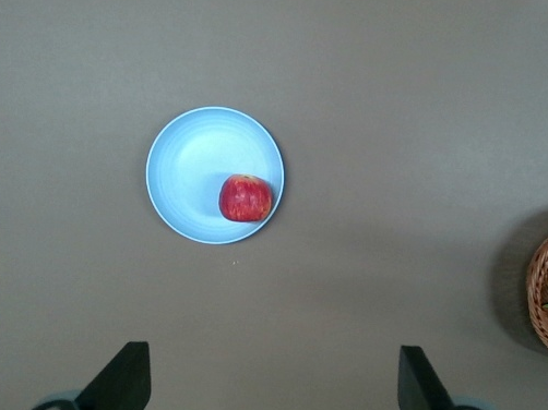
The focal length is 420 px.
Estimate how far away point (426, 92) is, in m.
0.639
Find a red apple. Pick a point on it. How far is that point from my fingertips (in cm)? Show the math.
Where the fingertips would meet: pixel (274, 370), depth ≈ 16.4 cm
Red apple: pixel (246, 200), depth ≈ 57.4 cm
Ahead = object depth - fingertip depth = 57.4 - 16.4 = 41.0 cm
Right of the fingertips ≈ -6.4 cm
Down from the fingertips ≈ -7.7 cm
Total distance = sqrt(ahead^2 + right^2 + down^2) = sqrt(41.0^2 + (-6.4)^2 + (-7.7)^2) = 42.2 cm
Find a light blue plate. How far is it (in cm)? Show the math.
Pixel: (212, 143)
Edge pixels: (146, 175), (283, 175)
Apparent span = 283 - 146 = 137 px
Physical span ≈ 19.8 cm
Distance = focal length * physical span / apparent span = 420 * 19.8 / 137 = 60.7 cm
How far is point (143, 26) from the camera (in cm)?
60.7
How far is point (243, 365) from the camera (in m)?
0.677
